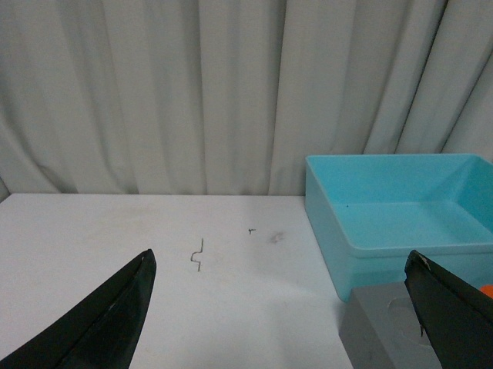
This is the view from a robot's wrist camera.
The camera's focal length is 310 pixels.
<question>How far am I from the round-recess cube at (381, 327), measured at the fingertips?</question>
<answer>About 0.231 m.</answer>
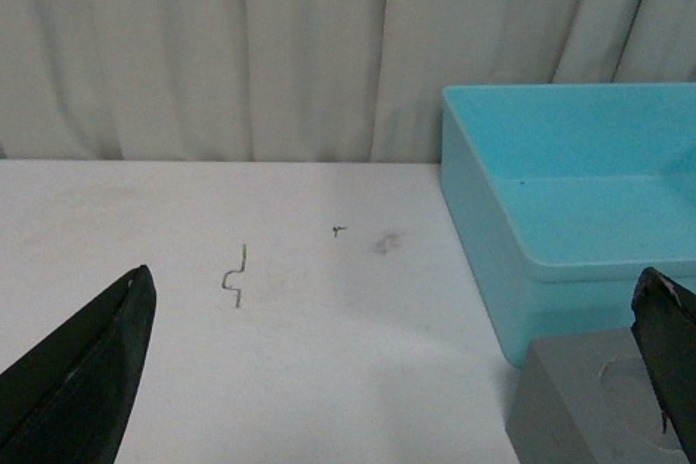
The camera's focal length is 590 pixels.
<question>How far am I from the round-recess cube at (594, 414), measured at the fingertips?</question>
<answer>About 0.233 m.</answer>
